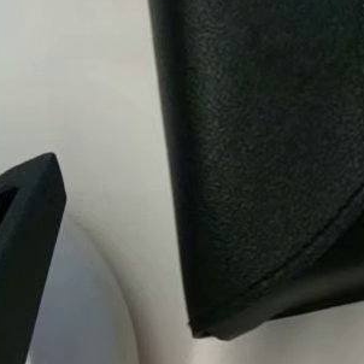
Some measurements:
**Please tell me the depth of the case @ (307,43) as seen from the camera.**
I'd say 15.1 cm.

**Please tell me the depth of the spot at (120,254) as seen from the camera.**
I'd say 21.5 cm.

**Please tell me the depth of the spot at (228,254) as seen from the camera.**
I'd say 15.4 cm.

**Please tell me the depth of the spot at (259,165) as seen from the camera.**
I'd say 15.3 cm.

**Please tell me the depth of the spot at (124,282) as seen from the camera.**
I'd say 21.4 cm.

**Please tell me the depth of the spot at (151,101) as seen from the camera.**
I'd say 21.1 cm.

